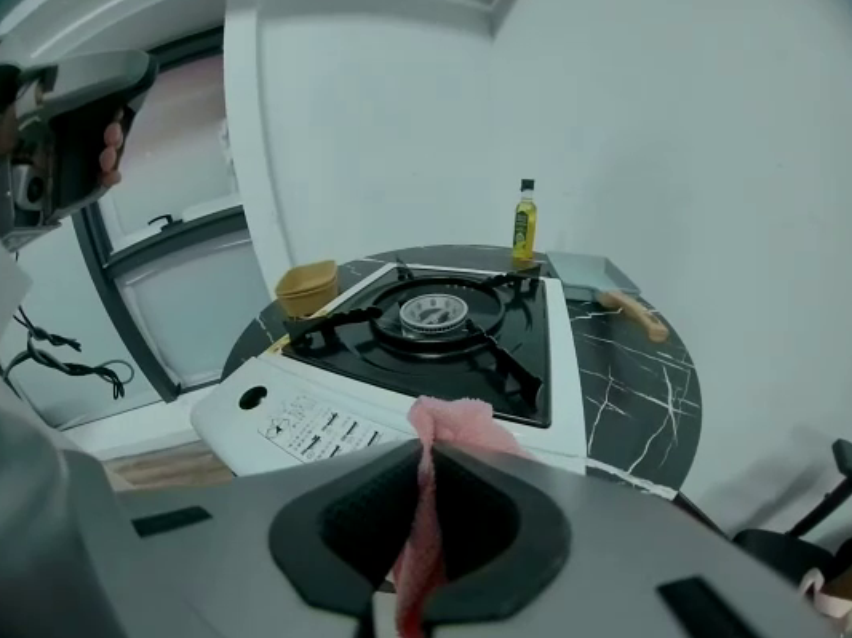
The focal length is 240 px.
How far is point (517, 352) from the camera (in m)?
0.18
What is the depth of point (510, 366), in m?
0.15
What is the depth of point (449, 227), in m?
1.06
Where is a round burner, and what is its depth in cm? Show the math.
Location: (430, 312)
Endpoints: (400, 313), (467, 313)
Size in pixels = 467 - 400 = 67 px
Real size: about 6.8 cm
Depth = focal length * real size / size in pixels = 240 * 6.8 / 67 = 24.4 cm
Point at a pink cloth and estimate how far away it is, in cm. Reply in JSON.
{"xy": [465, 421], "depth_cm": 11.1}
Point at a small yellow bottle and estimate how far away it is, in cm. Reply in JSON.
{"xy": [523, 239], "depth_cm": 60.9}
